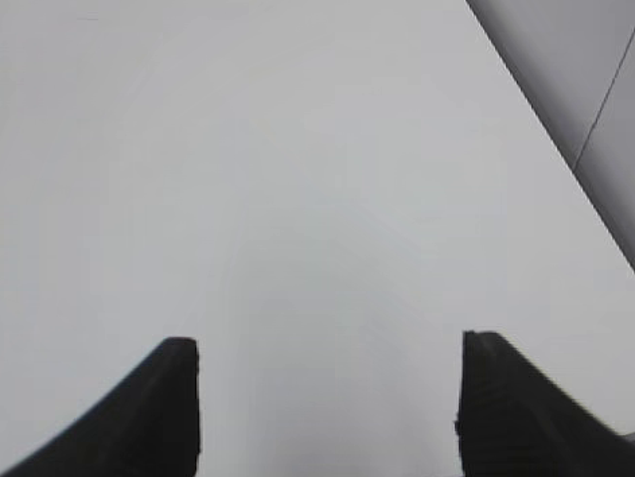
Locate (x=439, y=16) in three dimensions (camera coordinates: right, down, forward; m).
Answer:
(0.103, -0.188, 0.561)

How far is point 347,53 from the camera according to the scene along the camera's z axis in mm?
531

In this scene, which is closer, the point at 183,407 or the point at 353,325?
the point at 183,407

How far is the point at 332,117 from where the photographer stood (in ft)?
1.595

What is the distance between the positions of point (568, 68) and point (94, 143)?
1.118 ft

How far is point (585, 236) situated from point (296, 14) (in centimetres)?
30.3

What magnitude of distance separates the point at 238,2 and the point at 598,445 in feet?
1.809

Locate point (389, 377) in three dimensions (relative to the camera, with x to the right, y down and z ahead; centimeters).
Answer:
(4.0, 7.7, 36.2)

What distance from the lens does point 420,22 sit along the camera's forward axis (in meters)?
0.555

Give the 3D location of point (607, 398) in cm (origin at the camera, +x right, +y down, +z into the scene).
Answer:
(15.6, 8.6, 35.1)

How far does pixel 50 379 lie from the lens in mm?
365

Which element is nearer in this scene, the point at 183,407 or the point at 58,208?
the point at 183,407

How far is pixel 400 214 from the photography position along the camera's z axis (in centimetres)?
43.1

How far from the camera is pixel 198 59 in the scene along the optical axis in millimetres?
527

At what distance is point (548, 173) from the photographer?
45.1 cm

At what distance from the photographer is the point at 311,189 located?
44.5 cm

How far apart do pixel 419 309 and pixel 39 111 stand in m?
0.312

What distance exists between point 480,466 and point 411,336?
27.2 cm

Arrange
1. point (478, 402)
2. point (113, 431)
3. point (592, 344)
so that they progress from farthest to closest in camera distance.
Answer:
point (592, 344) > point (478, 402) > point (113, 431)

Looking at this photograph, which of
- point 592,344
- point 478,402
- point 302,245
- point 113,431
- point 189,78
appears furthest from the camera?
point 189,78

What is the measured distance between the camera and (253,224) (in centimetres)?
42.8

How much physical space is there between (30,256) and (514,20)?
406mm

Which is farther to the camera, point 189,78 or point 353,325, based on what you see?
point 189,78
